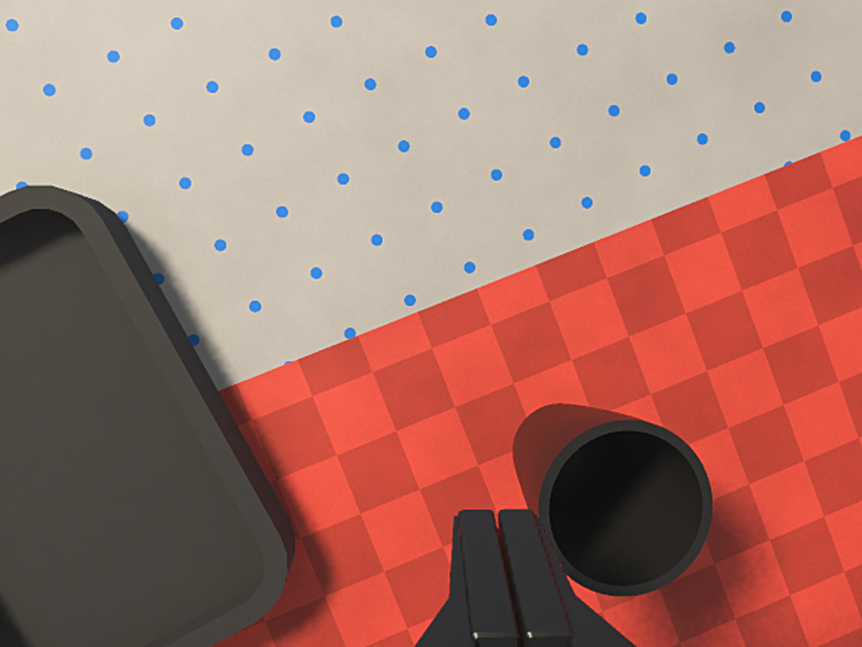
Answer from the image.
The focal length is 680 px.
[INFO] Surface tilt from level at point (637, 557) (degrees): 86 degrees
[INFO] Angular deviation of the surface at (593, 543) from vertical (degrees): 5 degrees
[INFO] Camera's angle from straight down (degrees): 4 degrees
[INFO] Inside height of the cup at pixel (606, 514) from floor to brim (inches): 2.4 in
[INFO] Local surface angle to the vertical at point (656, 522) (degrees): 4 degrees
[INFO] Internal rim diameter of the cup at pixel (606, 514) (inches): 1.6 in
